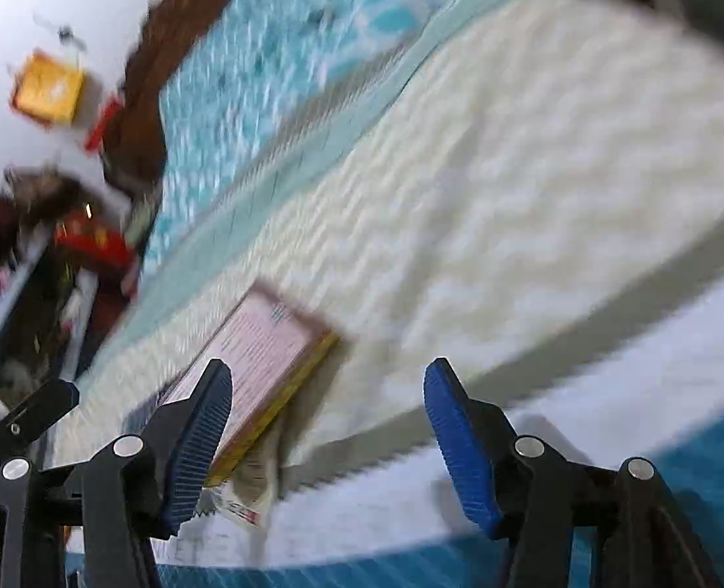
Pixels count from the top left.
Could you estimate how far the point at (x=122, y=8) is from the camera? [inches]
~56.9 in
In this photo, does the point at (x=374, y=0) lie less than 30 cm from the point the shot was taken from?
no
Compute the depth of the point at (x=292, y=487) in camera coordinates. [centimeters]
~20.4 cm
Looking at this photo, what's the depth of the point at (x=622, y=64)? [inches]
~6.8 in
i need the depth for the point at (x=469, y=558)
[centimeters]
~12.5 cm
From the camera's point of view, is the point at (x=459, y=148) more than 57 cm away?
no
